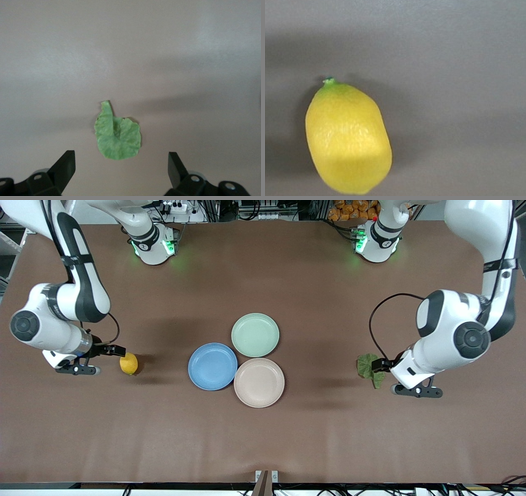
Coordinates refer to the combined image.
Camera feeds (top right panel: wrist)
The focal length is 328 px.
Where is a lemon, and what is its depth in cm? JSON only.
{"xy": [349, 140], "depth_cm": 22.3}
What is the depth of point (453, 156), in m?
0.29
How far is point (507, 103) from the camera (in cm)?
27.9
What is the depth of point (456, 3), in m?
0.26
